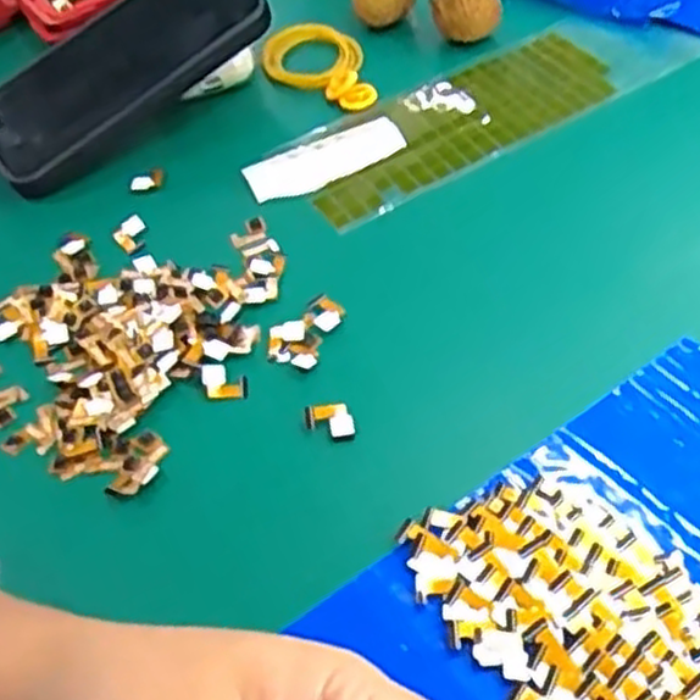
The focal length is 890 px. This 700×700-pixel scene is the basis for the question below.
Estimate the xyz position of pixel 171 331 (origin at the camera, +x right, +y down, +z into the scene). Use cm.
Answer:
(-7.4, -0.8, 37.2)

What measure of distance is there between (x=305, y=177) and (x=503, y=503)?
0.203m

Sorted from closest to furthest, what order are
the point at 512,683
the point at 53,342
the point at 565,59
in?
the point at 512,683 → the point at 53,342 → the point at 565,59

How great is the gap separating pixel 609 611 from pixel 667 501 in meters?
0.052

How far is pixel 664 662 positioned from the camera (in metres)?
0.275

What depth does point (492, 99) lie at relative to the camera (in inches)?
19.59

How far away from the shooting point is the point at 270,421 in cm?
34.8

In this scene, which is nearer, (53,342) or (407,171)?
(53,342)

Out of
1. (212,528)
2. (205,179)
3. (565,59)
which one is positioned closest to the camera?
(212,528)

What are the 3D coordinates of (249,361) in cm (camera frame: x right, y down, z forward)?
(-4.1, 0.5, 36.9)

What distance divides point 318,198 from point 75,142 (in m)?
0.122

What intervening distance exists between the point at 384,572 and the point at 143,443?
107 mm

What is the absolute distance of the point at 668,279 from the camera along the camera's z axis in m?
0.397

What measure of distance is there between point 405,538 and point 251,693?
11.7cm

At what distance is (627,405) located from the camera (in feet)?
1.122

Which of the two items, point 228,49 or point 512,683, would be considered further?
point 228,49

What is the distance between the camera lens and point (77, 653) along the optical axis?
22.4 cm

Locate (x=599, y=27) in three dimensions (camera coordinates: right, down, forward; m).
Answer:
(0.142, -0.183, 0.507)

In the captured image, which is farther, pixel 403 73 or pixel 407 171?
pixel 403 73

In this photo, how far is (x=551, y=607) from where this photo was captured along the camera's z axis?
290 mm

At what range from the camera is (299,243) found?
1.360 ft

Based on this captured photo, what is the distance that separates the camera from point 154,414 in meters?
0.353

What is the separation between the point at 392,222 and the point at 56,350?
0.526 feet
